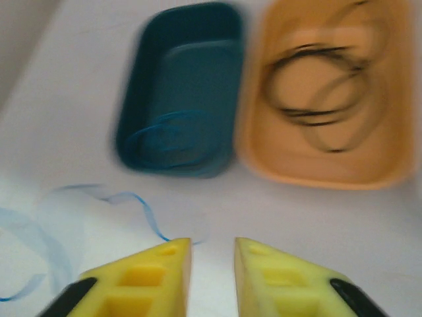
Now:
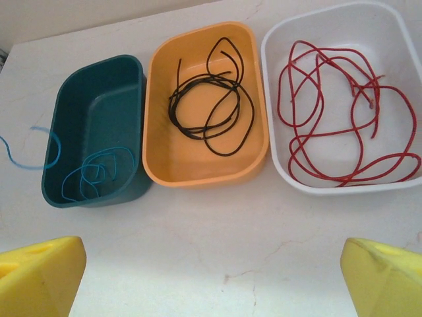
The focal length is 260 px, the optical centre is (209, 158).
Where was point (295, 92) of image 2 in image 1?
out of view
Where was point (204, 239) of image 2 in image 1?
[290, 244]
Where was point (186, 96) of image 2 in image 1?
[292, 67]
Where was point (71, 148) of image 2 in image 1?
[144, 103]
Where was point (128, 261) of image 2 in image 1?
[194, 244]
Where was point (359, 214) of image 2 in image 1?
out of view
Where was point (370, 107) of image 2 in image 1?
out of view
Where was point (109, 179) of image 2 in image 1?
[182, 147]
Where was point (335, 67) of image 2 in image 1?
out of view
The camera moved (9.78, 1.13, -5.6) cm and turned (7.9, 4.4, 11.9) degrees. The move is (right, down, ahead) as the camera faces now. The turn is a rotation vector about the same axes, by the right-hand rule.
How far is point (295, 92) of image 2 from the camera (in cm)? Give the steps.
Same point in image 1: out of view, so can't triangulate
Depth by eye ≈ 37.3 cm
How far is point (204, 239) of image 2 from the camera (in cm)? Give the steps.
Same point in image 1: (290, 244)
Lens distortion: small
Without the rotation = (290, 244) rotated by (-7.9, -4.4, -11.9) degrees = (292, 266)
Disparity in x = 292 − 204 = 88 px
Pixels from centre = 292 − 209 = 83 px
Depth = (focal length × move right − pixels from centre × move ahead) / disparity = (260 × 9.78 − 83 × (-5.6)) / 88 = (2542.8 − (-464.8)) / 88 = 3007.6 / 88 = 34.2 cm
